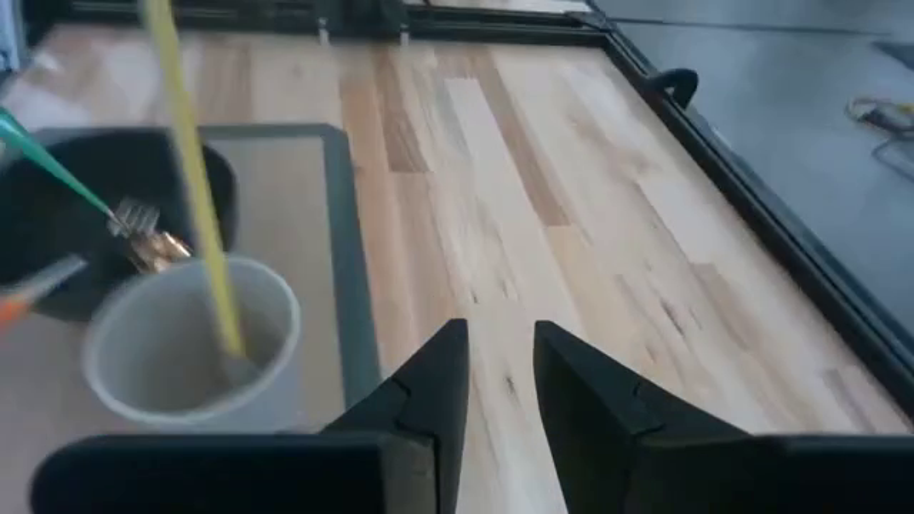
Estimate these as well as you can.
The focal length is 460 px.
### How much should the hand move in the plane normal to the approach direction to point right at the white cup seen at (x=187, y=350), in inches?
The alignment correction needed for the white cup seen at (x=187, y=350) in gripper coordinates is 6in left and 3in down.

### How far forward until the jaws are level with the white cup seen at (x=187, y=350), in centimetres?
11cm more.

